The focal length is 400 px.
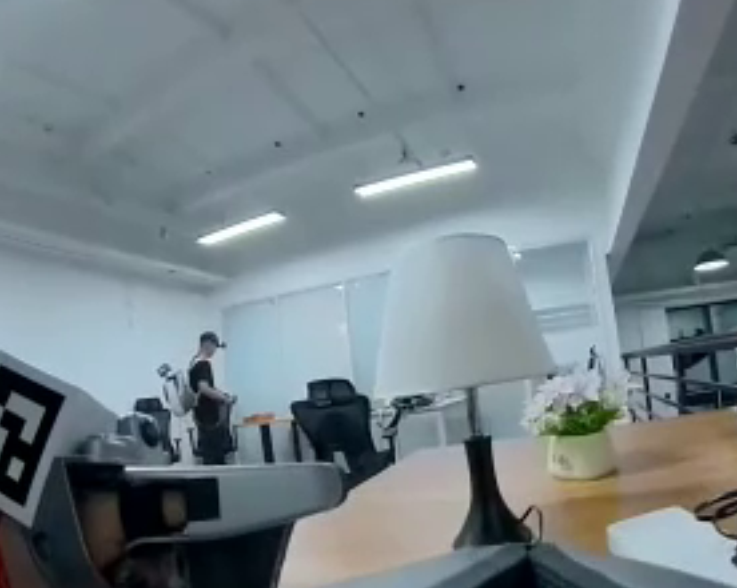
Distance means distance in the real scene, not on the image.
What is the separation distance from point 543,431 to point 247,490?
55.5 centimetres

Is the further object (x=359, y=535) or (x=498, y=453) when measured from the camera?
(x=498, y=453)

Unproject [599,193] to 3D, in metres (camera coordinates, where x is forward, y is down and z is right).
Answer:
(3.967, -1.211, 2.469)

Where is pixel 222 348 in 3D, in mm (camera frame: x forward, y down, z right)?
(6039, 734, -2091)

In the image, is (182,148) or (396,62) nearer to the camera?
(396,62)

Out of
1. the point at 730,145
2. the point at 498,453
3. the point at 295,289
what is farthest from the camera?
the point at 295,289

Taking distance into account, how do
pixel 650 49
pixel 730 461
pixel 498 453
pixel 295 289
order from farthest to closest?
pixel 295 289 → pixel 650 49 → pixel 498 453 → pixel 730 461

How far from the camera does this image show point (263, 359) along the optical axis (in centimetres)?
564.0

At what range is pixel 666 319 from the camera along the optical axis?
4770 mm

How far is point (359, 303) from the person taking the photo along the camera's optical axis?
5.079 metres

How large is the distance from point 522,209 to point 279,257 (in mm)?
3293

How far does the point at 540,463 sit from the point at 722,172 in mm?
5176

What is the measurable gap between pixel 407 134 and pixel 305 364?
9.767ft

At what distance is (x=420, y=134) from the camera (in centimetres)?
441.5

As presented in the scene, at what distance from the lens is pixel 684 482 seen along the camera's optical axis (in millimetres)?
406

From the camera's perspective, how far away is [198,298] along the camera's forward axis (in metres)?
6.308

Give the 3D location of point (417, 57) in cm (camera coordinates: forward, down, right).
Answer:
(338.9, -206.2, 30.4)

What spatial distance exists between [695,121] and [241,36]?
4172mm

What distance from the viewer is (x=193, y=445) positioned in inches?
199.23

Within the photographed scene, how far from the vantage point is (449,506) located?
59.4cm

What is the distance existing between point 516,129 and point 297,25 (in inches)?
95.45

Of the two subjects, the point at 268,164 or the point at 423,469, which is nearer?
the point at 423,469

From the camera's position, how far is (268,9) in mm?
2941
